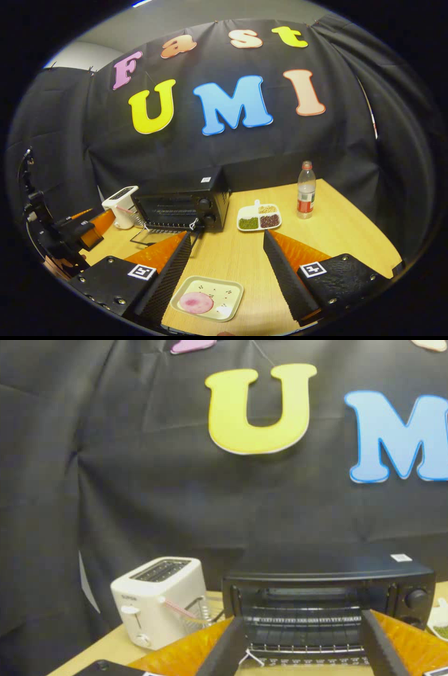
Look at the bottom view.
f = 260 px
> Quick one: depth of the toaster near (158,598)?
It's about 42.7 centimetres away.
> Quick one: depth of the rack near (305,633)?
It's about 42.5 centimetres away.
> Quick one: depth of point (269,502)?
It's about 71.2 centimetres away.
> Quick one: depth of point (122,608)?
It's about 43.2 centimetres away.
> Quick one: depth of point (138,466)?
It's about 81.8 centimetres away.
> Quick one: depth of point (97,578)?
It's about 86.7 centimetres away.
